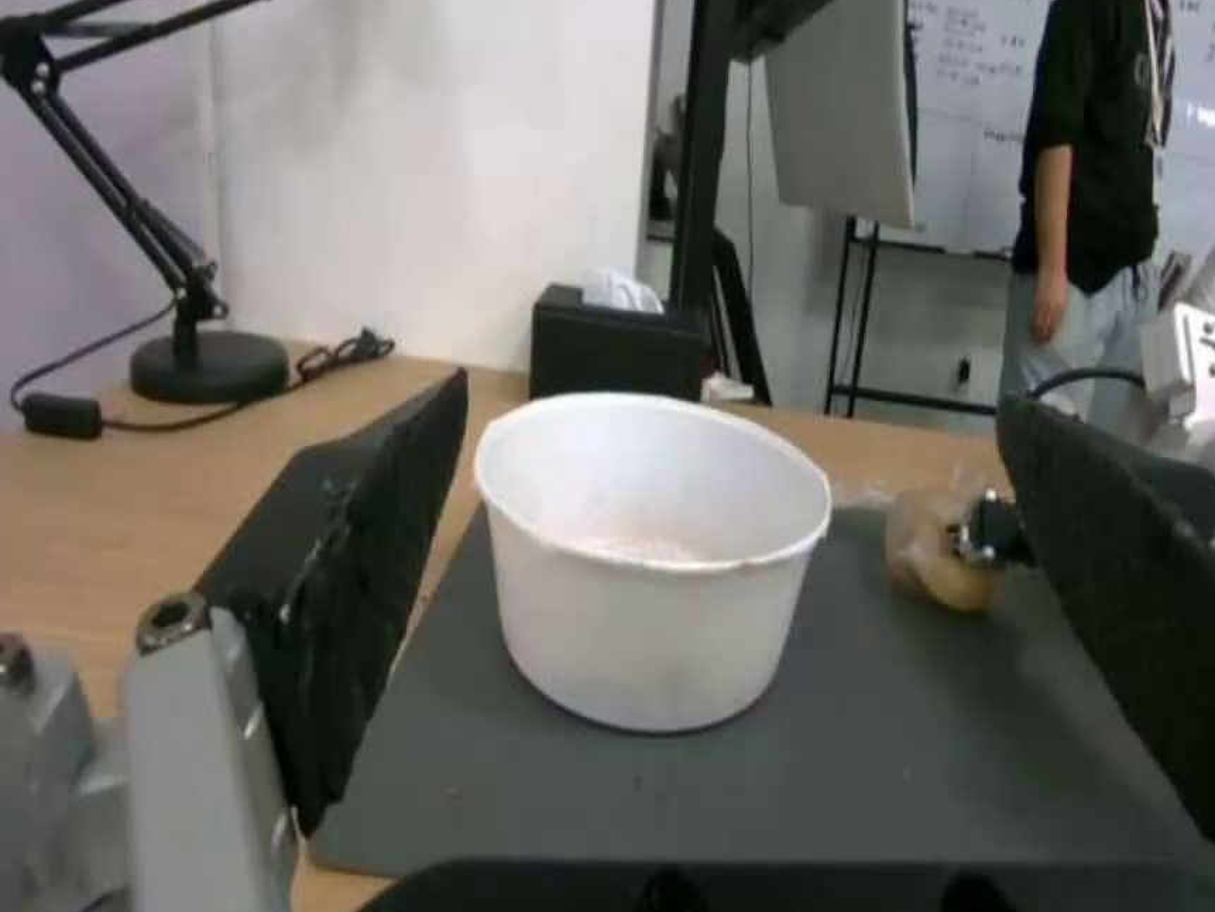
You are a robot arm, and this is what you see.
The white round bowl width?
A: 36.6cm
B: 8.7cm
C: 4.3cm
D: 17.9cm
D: 17.9cm
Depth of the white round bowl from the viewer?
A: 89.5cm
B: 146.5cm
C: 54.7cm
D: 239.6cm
C: 54.7cm
